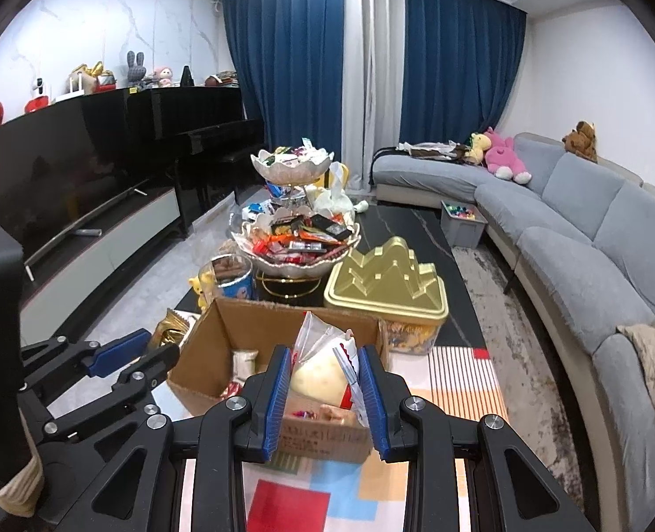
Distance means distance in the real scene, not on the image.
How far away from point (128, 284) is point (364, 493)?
1.609 metres

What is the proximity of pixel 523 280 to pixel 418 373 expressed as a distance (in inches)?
39.36

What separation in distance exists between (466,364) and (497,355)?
2.168 feet

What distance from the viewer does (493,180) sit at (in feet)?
5.351

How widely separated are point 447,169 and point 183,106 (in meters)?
2.009

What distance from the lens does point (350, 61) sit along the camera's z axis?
1963 millimetres

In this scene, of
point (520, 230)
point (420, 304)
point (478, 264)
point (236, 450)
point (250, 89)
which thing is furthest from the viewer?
point (250, 89)

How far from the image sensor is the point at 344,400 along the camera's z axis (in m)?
0.110

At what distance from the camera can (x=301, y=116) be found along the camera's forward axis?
2.292 metres

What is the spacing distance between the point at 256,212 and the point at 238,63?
7.791 ft

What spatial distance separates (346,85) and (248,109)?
40.05 inches

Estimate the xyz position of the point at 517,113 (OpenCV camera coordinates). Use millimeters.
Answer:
(1934, -1592, 1938)

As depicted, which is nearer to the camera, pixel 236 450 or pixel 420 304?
pixel 236 450

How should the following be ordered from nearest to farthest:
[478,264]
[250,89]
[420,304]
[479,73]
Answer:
[420,304], [478,264], [479,73], [250,89]

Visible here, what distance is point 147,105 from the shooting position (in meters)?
1.239

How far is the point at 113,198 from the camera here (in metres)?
1.264

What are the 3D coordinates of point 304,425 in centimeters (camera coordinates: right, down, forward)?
(-2.1, 14.7, 21.9)

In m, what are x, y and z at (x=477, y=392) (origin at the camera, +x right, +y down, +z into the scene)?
(0.260, 0.215, 0.379)

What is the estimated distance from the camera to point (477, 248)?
1.629 metres

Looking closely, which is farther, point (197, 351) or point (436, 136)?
point (436, 136)

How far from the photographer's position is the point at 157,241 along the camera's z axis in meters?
1.432

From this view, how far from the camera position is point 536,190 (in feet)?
5.169

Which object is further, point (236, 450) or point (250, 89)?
point (250, 89)
